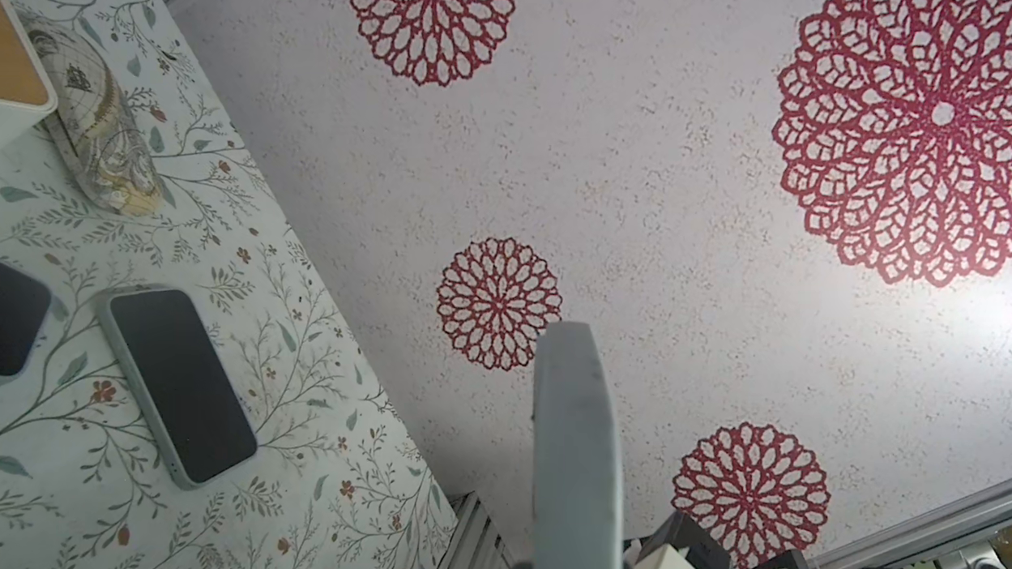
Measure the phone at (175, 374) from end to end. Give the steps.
Real size: about 15.0 cm
Opposite edges: (133, 287), (222, 472)
Apparent size = sqrt((222 - 133)^2 + (472 - 287)^2) = 205 px
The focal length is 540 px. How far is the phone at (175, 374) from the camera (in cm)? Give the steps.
Depth = focal length * real size / apparent size = 540 * 15.0 / 205 = 39.5 cm
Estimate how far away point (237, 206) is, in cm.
58.2
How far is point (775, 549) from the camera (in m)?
0.745
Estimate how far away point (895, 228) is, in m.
0.662
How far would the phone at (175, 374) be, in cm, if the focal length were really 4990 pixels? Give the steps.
Depth = focal length * real size / apparent size = 4990 * 15.0 / 205 = 365.1 cm
